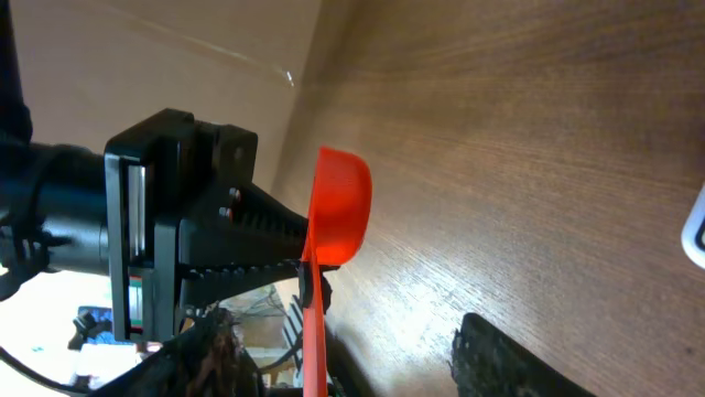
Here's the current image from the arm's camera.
<question>Pixel 607,108 — depth? Reply in plain English.</question>
<answer>In this image, the depth of pixel 607,108 is roughly 20.1 centimeters.</answer>
<question>Roughly how far is pixel 607,108 from pixel 35,66 in the actual scene? Reply in plain English.</question>
<answer>The real-world distance between pixel 607,108 and pixel 35,66 is approximately 85.6 centimeters.</answer>
<question>Who is nearer to the camera, pixel 35,66 or pixel 427,51? Reply in plain English.</question>
<answer>Looking at pixel 35,66 and pixel 427,51, what sits nearer the lens is pixel 427,51.</answer>
<question>Estimate depth: pixel 109,249. Reply in plain English.</question>
<answer>Looking through the camera, pixel 109,249 is about 14.8 centimeters away.</answer>
<question>How far off is pixel 361,116 from whoever took this picture? Reply in plain English.</question>
<answer>Seen from the camera, pixel 361,116 lies at a depth of 48.6 centimeters.</answer>
<question>Which is nearer in depth, pixel 151,104 or pixel 120,153? Reply in plain English.</question>
<answer>Of pixel 120,153 and pixel 151,104, the one nearer the lens is pixel 120,153.</answer>
<question>dist pixel 109,249 to pixel 361,116? Reply in plain English.</question>
<answer>The vector from pixel 109,249 to pixel 361,116 has a length of 38.1 centimeters.</answer>
